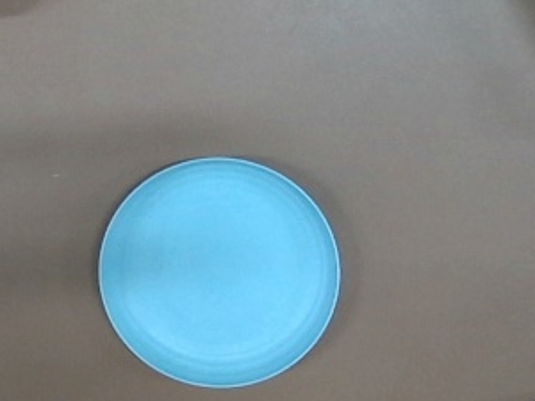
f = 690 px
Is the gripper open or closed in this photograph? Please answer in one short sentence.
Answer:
The state of the gripper cannot be determined, as its fingers are not clearly visible.
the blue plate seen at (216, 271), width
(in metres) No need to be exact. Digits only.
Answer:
0.20
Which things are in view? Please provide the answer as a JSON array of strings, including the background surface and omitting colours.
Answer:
["plate", "surface"]
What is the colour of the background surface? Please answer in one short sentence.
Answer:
The background surface is greyish brown.
